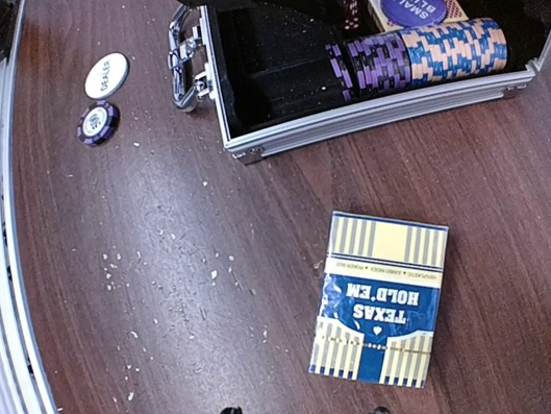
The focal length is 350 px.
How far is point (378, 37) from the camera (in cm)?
18.4
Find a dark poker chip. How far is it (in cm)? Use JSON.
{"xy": [98, 124], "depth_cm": 25.0}
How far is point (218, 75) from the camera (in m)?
0.207
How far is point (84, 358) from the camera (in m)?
0.228
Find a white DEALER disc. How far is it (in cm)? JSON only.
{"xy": [107, 75], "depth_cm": 26.3}
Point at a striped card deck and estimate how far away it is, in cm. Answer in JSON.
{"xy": [384, 263], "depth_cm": 18.6}
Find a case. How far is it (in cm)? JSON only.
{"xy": [265, 67], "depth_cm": 23.5}
